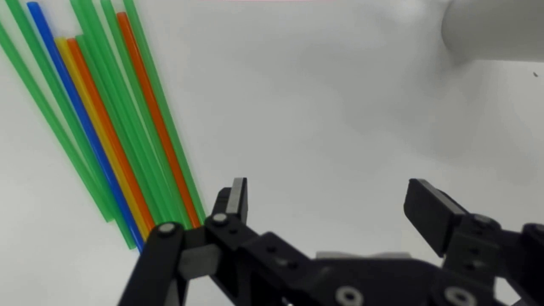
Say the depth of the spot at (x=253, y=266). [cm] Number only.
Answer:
8.9
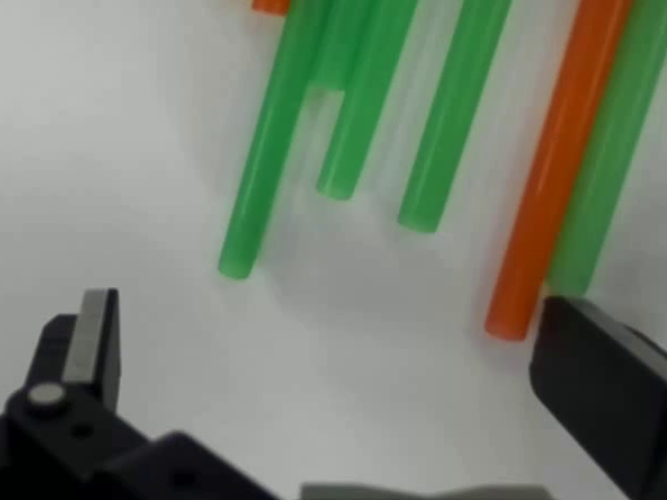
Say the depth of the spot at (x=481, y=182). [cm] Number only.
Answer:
16.1
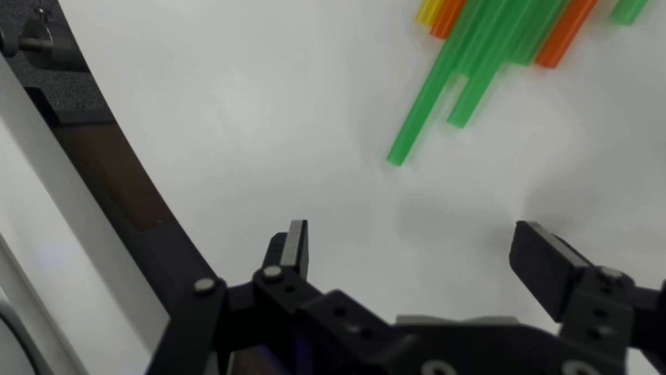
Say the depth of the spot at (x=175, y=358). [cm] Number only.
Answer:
7.9
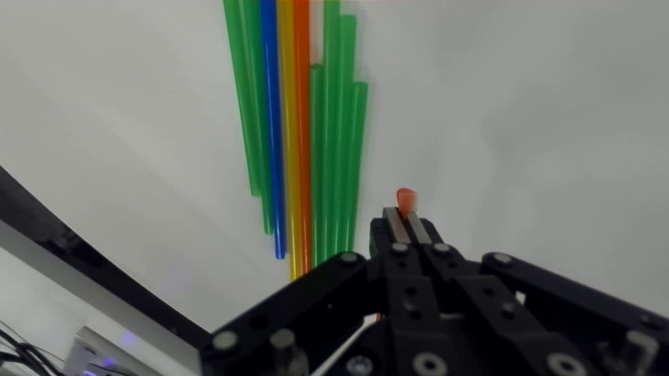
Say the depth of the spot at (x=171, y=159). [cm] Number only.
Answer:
26.9
